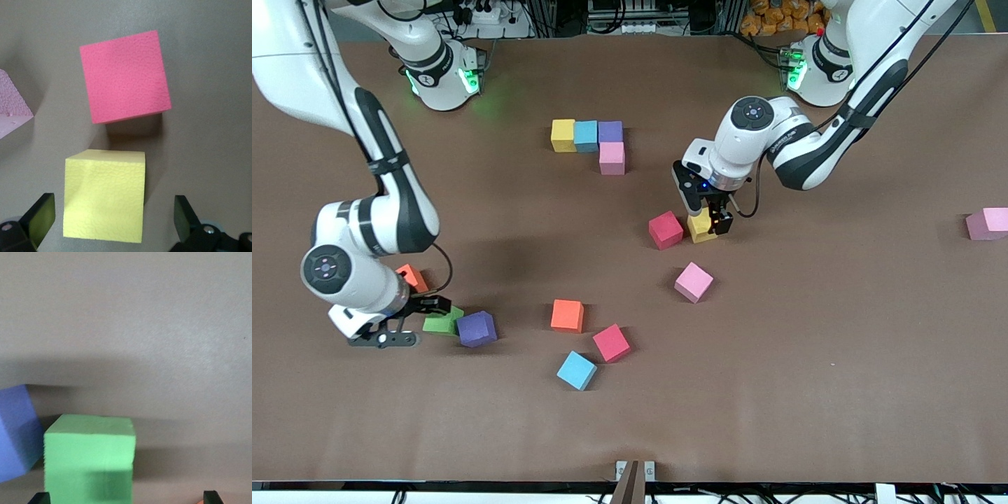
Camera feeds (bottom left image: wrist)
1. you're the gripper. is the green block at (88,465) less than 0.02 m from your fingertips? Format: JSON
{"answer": false}
